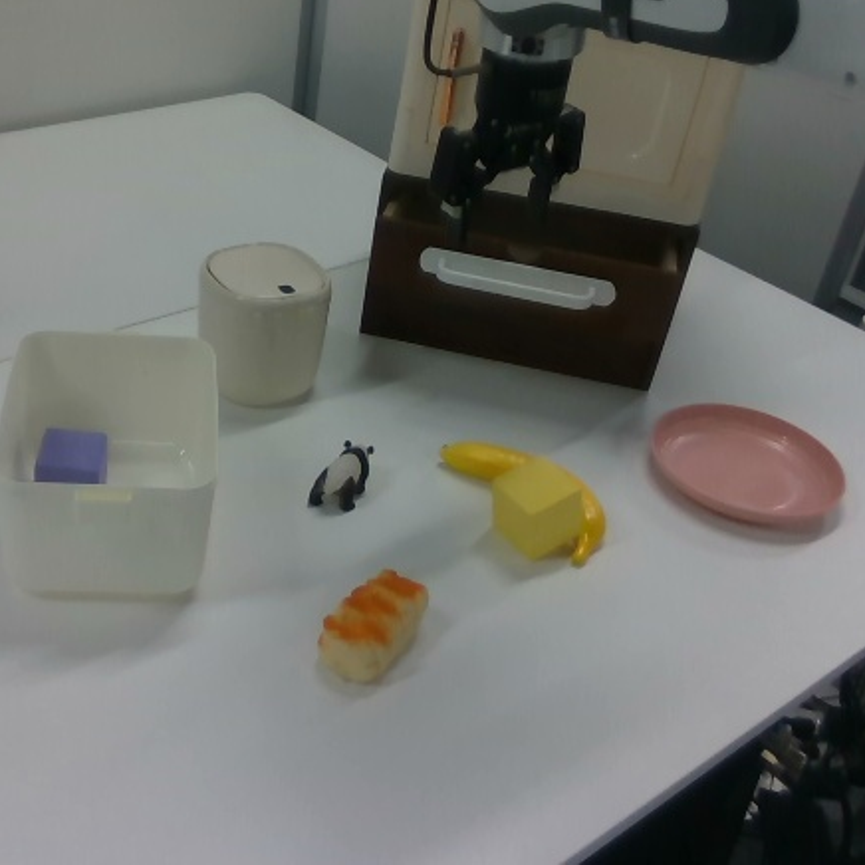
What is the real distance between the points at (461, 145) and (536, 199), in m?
0.135
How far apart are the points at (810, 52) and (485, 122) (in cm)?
34.9
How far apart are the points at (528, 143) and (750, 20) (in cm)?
35.1
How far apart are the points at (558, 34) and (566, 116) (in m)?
0.120
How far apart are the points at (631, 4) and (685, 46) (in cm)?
4.4
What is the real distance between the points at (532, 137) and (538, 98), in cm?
5.5
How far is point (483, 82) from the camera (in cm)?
100.6
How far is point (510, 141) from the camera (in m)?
1.025
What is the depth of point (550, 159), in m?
1.061
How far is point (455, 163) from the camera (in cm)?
101.1
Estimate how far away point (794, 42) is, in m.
0.694
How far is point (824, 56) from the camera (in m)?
0.690
